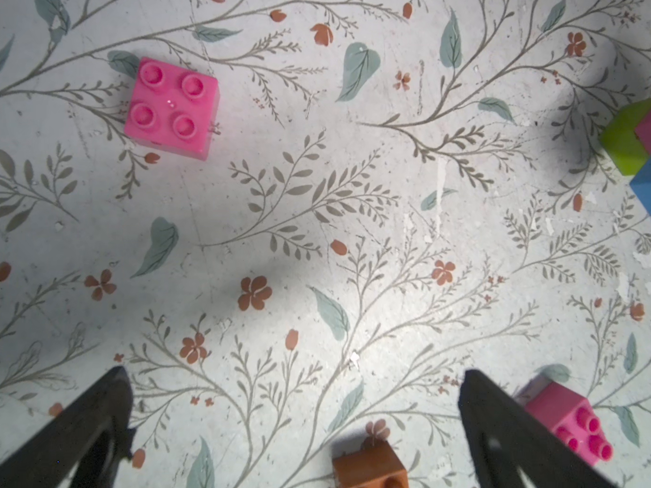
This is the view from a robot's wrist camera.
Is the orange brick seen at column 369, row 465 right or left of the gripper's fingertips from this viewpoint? right
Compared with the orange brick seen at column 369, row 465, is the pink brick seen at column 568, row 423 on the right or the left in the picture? right
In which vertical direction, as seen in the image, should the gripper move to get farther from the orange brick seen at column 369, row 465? up
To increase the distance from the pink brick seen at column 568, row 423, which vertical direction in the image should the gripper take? up
